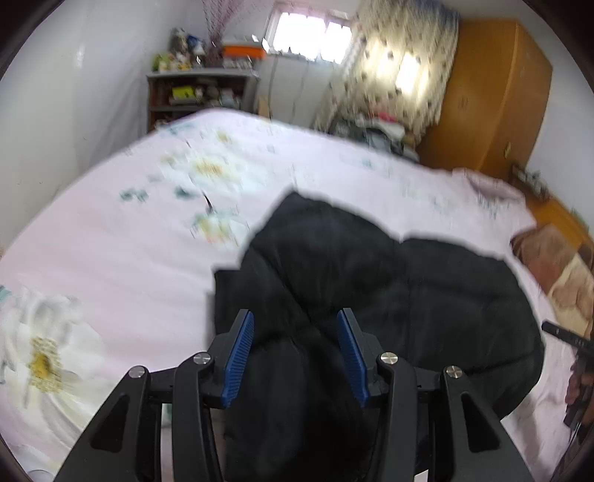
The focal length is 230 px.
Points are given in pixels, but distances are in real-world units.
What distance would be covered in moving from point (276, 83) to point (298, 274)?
1.812 metres

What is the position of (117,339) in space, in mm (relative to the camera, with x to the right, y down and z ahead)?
(-141, 69, 134)

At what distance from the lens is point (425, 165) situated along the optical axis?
152.9cm

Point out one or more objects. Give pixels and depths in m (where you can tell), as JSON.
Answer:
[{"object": "patterned curtain", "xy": [400, 70]}, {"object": "orange wooden wardrobe", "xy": [493, 96]}, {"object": "cluttered shelf", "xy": [196, 92], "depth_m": 1.104}, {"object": "bed", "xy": [111, 259], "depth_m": 0.177}]

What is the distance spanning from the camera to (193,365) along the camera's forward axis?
6.9cm

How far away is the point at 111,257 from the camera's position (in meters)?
0.178

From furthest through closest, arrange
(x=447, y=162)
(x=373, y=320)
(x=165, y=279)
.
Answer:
(x=447, y=162)
(x=165, y=279)
(x=373, y=320)

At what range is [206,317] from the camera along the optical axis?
187 millimetres

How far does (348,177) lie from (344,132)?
110.4cm

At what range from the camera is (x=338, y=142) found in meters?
0.888

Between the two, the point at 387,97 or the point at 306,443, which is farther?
the point at 387,97

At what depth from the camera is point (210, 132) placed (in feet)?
1.662

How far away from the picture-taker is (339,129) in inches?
55.41

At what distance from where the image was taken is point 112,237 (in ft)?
0.634

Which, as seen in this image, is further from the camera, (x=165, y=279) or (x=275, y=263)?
(x=165, y=279)

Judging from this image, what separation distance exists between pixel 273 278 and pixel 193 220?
6.60 inches

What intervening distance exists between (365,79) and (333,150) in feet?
3.926

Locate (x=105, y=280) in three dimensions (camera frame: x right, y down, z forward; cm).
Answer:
(-17.6, 2.5, 16.0)
